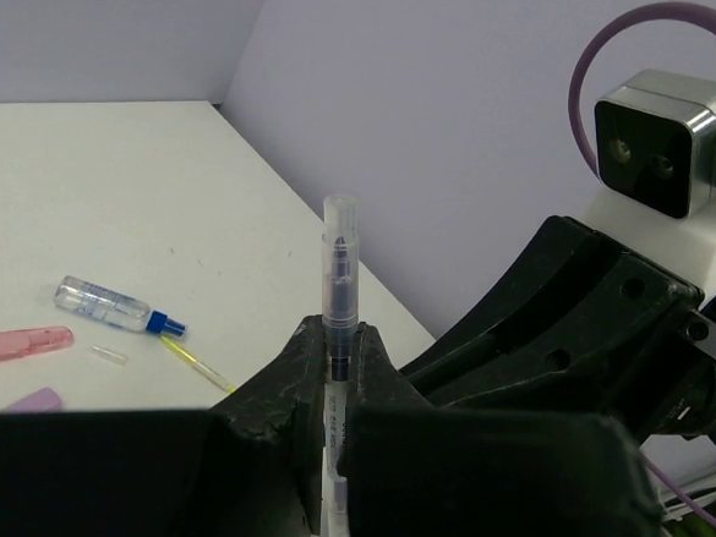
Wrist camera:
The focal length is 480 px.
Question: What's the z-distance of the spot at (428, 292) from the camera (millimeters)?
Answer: ~816 mm

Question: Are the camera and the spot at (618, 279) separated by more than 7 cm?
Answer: Yes

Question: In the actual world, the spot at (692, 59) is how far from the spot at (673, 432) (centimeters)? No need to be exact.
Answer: ~52 cm

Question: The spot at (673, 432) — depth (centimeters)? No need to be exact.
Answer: ~21 cm

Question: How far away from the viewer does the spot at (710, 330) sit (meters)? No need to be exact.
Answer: ~0.15 m

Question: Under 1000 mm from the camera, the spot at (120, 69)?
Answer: Yes

